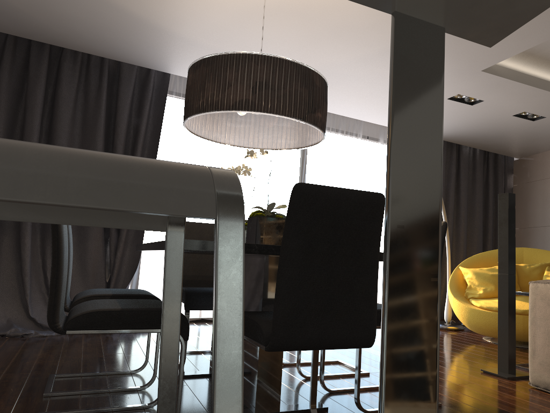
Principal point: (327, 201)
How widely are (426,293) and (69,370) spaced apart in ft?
9.69

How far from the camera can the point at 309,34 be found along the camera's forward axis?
377cm

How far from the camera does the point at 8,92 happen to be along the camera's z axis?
417cm

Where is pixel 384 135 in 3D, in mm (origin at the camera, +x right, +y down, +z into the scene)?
(829, -944, 6763)

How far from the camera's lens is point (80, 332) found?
1740 millimetres

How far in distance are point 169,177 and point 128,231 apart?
462 centimetres

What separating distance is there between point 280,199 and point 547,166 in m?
3.99

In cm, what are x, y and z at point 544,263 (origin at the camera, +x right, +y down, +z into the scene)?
(238, 67, 516)

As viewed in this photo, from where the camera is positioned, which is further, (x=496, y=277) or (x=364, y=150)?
(x=364, y=150)

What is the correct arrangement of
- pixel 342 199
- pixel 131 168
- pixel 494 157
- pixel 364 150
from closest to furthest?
pixel 131 168
pixel 342 199
pixel 364 150
pixel 494 157

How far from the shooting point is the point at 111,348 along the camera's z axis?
138 inches

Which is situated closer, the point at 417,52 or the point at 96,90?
the point at 417,52

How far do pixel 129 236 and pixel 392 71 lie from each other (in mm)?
4727

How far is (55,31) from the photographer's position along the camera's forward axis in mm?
3939

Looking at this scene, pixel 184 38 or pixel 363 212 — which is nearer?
pixel 363 212

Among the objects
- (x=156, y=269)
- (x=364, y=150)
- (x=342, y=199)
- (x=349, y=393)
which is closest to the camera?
(x=342, y=199)

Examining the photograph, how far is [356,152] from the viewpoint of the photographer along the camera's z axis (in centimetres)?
640

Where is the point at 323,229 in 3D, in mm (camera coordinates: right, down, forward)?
(-12, 95, 1626)

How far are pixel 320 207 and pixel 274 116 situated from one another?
0.93 meters

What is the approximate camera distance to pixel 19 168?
1.35ft

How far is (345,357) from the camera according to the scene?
3.60m

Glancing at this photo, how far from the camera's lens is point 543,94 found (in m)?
4.77

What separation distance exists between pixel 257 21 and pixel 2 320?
10.4 ft
